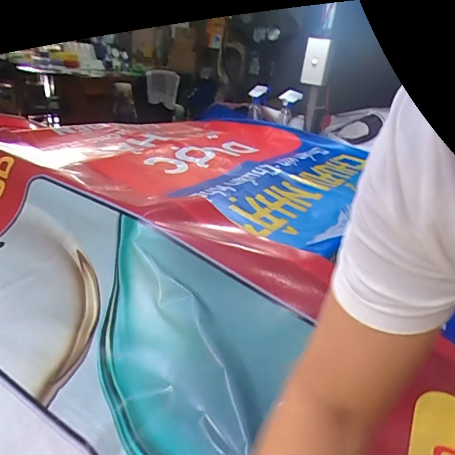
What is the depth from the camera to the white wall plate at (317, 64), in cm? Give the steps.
Edges: (319, 37), (311, 85)
Real size parallel to the image plane ≈ 14.0 cm
Size in pixels = √((319 − 311)² + (85 − 37)²) = 49 px
Focal length ≈ 370 px
Distance = focal length × real size ÷ size in pixels = 370 × 14.0 ÷ 49 = 105.7 cm
